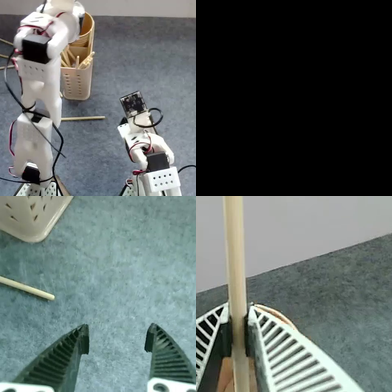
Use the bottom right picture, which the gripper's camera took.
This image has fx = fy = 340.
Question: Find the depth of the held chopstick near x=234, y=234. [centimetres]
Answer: Close to 10.9 cm.

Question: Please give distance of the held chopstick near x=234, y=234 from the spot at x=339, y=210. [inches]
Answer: 13.6 in

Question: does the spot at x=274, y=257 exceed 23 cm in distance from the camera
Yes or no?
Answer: yes

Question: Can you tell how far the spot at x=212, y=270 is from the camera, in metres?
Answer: Estimated at 0.427 m.

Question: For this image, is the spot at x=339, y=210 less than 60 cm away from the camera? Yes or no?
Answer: yes

